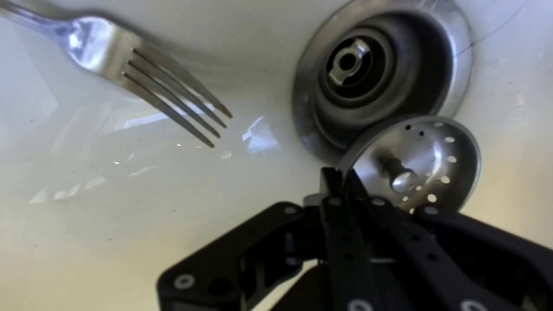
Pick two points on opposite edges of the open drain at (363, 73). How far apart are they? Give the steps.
True size ~ 10.6 cm
Endpoints: (291, 103), (469, 30)
Size in the image = sqrt((469 - 291)**2 + (103 - 30)**2) = 192 px
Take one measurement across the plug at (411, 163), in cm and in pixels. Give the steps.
True size ~ 7.4 cm
Endpoints: (339, 164), (479, 163)
Size in the image = sqrt((479 - 339)**2 + (164 - 163)**2) = 140 px
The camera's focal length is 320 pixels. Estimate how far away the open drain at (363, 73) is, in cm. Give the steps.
Depth = focal length * true size / size in the image = 320 * 10.6 / 192 = 17.7 cm
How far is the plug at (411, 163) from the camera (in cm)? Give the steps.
Depth = focal length * true size / size in the image = 320 * 7.4 / 140 = 16.9 cm
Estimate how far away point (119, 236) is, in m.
0.202
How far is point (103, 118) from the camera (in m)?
0.160
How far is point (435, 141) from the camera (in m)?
0.171
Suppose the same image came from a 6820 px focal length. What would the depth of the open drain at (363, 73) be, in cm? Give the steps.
Depth = focal length * true size / size in the image = 6820 * 10.6 / 192 = 376.5 cm
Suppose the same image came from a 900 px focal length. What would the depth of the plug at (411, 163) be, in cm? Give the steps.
Depth = focal length * true size / size in the image = 900 * 7.4 / 140 = 47.6 cm
